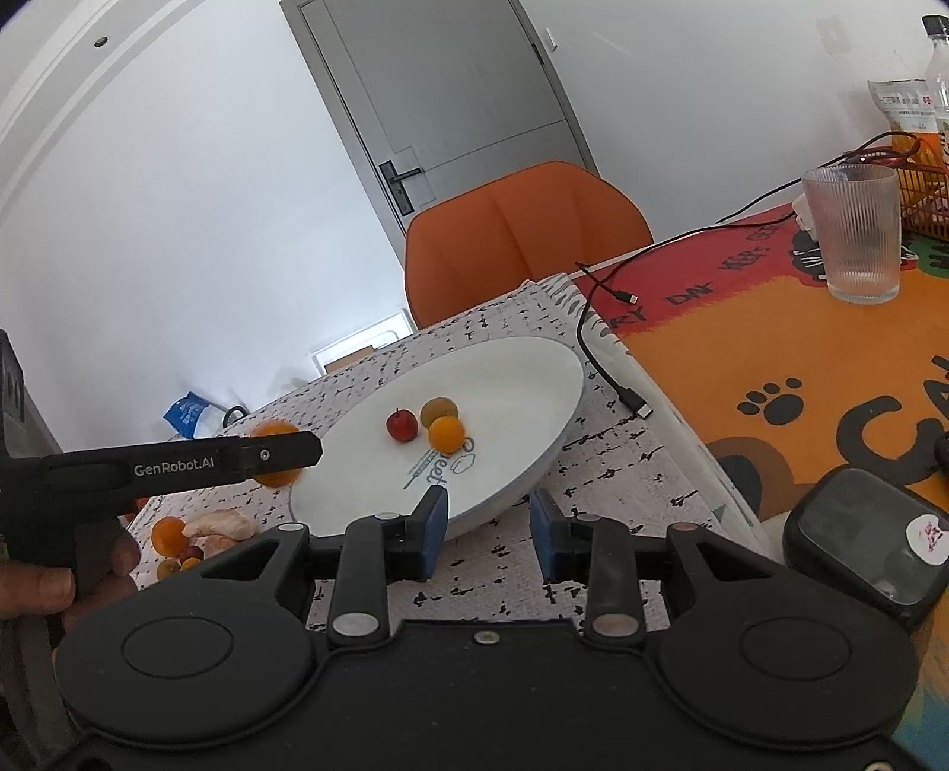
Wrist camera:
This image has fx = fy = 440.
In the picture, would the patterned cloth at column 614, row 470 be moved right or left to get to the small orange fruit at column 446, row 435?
Left
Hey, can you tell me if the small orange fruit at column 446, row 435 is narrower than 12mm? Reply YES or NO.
NO
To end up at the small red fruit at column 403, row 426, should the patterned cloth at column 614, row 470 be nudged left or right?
Left
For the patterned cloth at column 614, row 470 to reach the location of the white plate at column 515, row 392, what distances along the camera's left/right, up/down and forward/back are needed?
Left 47mm, then up 41mm, then forward 89mm
